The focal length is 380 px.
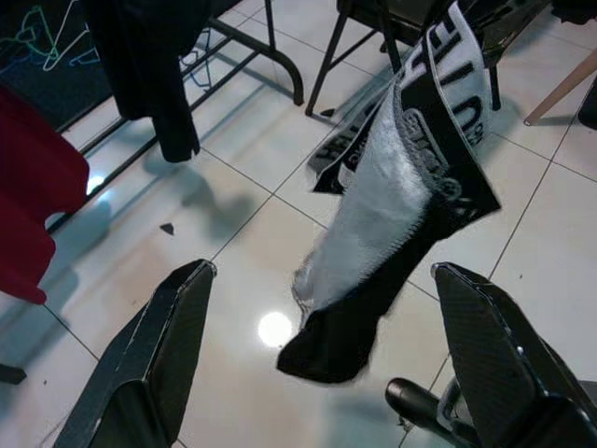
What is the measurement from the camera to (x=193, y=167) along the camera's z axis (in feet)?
3.288

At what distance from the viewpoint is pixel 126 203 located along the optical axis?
95.0 centimetres

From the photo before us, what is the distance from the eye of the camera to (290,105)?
110.5 cm

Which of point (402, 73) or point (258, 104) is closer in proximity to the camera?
point (402, 73)

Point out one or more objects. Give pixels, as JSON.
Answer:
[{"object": "cloth", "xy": [391, 186]}]

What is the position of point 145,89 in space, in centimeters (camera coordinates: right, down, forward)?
(-27.7, -23.3, 66.0)

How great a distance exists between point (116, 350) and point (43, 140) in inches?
30.03

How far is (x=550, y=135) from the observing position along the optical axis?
1.098 meters

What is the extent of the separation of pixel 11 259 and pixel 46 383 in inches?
11.23

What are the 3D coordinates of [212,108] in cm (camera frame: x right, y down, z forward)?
(-26.4, -33.1, 110.6)

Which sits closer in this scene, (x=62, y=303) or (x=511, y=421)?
(x=511, y=421)

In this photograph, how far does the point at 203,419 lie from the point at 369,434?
12.41 inches

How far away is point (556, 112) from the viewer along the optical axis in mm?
1141

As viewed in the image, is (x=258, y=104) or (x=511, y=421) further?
(x=258, y=104)

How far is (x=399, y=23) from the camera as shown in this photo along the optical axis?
2.535ft

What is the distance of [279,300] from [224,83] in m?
0.677

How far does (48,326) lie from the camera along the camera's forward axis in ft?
2.636

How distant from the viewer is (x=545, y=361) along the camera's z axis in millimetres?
69
